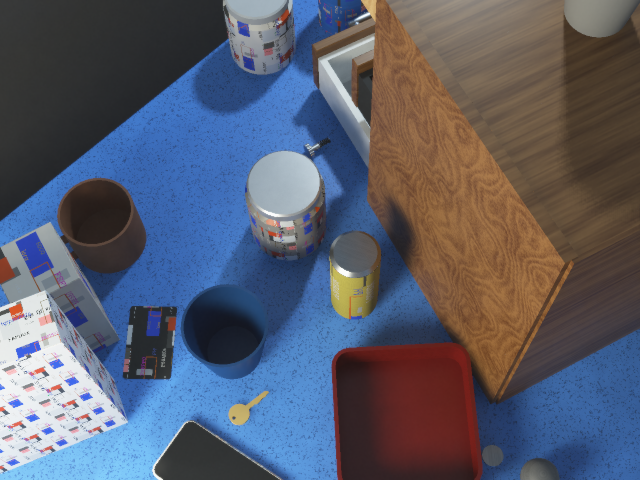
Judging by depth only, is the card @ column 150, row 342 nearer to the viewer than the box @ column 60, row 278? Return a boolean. false
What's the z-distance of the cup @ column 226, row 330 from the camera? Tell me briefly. Depth: 1109 mm.
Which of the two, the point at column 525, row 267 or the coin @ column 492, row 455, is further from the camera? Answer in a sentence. It would be the coin @ column 492, row 455.
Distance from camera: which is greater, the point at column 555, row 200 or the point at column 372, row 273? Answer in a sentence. It would be the point at column 372, row 273.
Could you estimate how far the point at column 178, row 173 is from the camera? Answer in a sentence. The camera is 1198 mm from the point at column 178, row 173.
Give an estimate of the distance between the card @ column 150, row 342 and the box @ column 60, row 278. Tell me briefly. About 193 mm.
